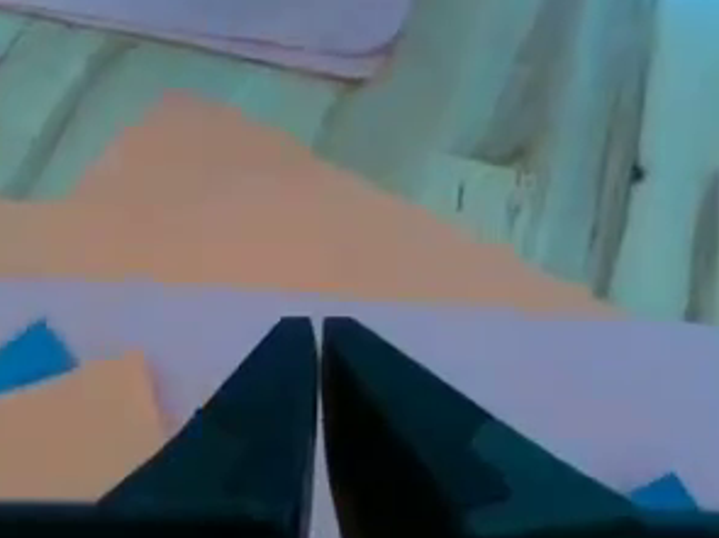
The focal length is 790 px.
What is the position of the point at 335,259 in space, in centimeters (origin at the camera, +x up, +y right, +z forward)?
(0.4, -1.1, 31.8)

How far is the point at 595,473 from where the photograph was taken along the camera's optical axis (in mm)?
279

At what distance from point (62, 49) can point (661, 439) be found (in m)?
0.314

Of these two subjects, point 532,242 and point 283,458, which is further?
point 532,242

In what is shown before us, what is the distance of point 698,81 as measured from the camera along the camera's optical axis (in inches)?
14.60

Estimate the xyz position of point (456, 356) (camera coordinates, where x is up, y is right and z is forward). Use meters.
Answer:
(-0.032, 0.034, 0.299)

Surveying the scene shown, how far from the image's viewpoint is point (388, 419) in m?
0.080

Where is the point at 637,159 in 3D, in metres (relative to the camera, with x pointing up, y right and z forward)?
(0.047, 0.115, 0.348)

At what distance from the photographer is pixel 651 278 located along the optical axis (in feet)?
1.045

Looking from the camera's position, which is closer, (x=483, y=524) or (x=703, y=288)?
(x=483, y=524)

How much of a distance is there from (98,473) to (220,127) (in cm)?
16.2

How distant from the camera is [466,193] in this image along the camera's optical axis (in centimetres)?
33.6

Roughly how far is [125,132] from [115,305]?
91mm

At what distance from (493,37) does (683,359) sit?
0.567ft

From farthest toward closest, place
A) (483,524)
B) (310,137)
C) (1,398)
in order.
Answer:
(310,137) → (1,398) → (483,524)

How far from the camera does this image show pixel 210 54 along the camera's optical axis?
37.6cm

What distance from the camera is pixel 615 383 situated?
11.63 inches

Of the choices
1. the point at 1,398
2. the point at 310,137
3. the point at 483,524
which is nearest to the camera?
the point at 483,524

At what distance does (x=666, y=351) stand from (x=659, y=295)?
0.077ft

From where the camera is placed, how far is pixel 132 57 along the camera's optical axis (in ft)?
1.231

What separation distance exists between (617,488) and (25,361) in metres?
0.214

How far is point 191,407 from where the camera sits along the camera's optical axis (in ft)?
0.934

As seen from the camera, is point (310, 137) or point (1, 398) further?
point (310, 137)
